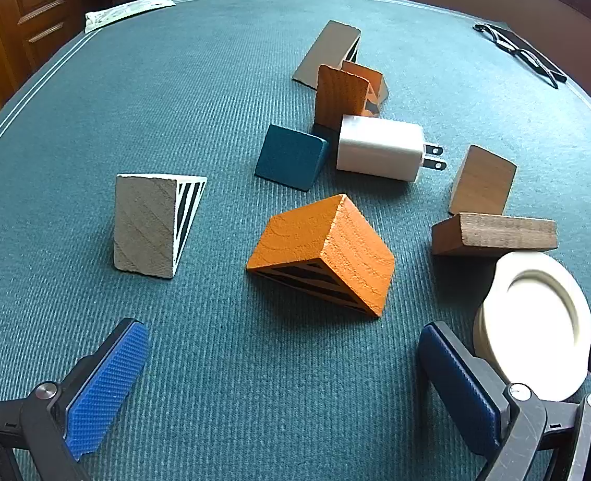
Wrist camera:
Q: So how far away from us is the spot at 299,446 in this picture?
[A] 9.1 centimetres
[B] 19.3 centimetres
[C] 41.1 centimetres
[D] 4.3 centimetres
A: [A]
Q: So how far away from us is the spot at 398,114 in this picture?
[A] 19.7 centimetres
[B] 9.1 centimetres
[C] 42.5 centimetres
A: [A]
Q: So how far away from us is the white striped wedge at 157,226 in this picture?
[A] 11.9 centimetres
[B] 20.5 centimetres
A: [A]
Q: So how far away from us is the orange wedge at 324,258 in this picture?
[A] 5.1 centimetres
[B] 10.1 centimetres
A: [B]
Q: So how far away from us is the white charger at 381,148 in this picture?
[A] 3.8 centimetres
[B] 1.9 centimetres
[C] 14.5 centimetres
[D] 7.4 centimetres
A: [C]
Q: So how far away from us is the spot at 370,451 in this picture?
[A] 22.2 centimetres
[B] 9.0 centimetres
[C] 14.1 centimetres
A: [B]
